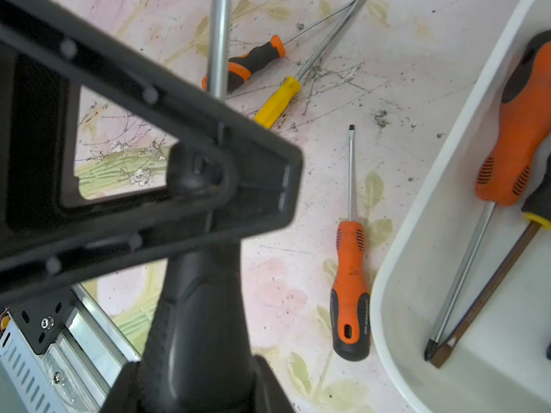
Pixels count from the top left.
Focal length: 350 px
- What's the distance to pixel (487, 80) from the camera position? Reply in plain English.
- Roughly 211 mm.
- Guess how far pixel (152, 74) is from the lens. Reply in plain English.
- Close to 56 mm.
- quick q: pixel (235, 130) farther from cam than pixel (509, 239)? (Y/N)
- N
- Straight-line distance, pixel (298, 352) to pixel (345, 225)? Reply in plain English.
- My estimate is 95 mm.
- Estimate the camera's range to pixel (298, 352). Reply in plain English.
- It's roughly 277 mm from the lens.
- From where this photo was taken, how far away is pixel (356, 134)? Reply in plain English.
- 294 mm, roughly.
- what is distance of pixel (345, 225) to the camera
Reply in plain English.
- Around 270 mm.
